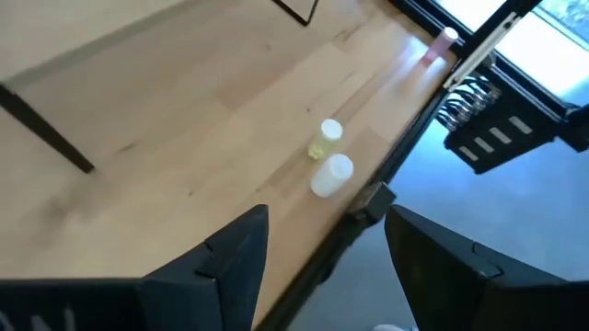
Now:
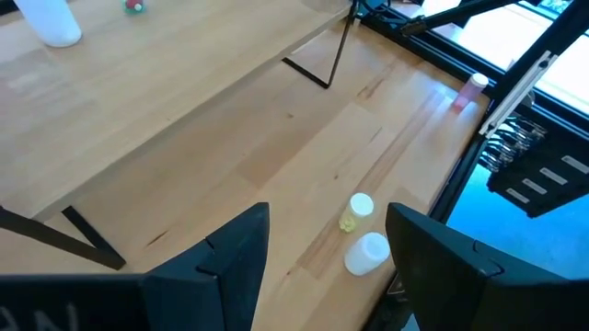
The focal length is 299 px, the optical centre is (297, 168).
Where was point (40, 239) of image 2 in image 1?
[8, 111]
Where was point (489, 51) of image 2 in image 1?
[462, 13]
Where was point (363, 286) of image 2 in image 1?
[326, 206]
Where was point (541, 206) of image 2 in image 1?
[487, 163]
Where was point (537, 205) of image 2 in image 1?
[483, 162]
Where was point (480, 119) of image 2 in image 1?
[446, 75]
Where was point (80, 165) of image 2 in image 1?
[51, 40]
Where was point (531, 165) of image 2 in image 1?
[483, 124]
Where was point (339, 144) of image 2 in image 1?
[313, 81]
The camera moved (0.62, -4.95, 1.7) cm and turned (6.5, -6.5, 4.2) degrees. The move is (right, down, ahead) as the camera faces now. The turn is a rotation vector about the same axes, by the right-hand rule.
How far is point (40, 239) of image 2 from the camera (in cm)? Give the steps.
In image 1: (8, 111)
Lens distortion: small
Corrected for the turn = (8, 111) rotated by (-6.5, 6.5, -4.2) degrees = (68, 167)
Disparity in y = 167 - 239 = -72 px
Pixels from centre = 167 - 168 = -1 px
Depth = (focal length * move down - pixels from centre * move ahead) / disparity = (299 * (-4.95) - (-1) * 1.7) / (-72) = (-1480.05 - (-1.7)) / (-72) = -1478.35 / (-72) = 20.5 cm
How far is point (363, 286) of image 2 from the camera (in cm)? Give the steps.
In image 1: (326, 206)
Lens distortion: small
Corrected for the turn = (326, 206) rotated by (-6.5, 6.5, -4.2) degrees = (366, 239)
Disparity in y = 239 - 286 = -47 px
Pixels from centre = 239 - 168 = 71 px
Depth = (focal length * move down - pixels from centre * move ahead) / disparity = (299 * (-4.95) - 71 * 1.7) / (-47) = (-1480.05 - 120.7) / (-47) = -1600.75 / (-47) = 34.1 cm
